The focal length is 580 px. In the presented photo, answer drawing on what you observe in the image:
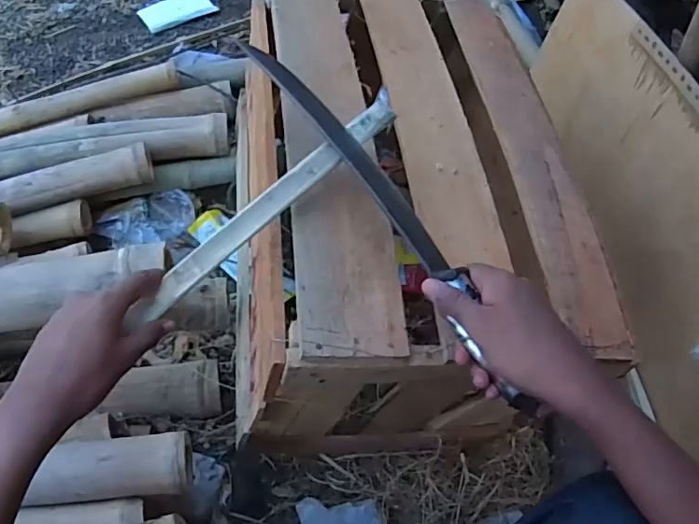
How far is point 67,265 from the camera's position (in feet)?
1.877

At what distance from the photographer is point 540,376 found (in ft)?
1.147

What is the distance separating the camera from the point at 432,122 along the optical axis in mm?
604

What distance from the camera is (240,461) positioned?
0.769 meters

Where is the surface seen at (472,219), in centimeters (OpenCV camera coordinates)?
(11.9, -4.2, 54.5)

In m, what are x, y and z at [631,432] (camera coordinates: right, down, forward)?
(0.183, 0.098, 0.320)

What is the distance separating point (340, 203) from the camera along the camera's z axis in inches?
19.94

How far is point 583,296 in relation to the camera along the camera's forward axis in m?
0.529

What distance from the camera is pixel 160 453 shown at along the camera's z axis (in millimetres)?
560

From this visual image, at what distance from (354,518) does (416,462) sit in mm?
110

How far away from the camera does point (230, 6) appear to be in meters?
1.324

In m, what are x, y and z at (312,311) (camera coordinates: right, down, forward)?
(-0.028, 0.038, 0.443)

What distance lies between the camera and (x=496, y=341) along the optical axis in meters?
0.371
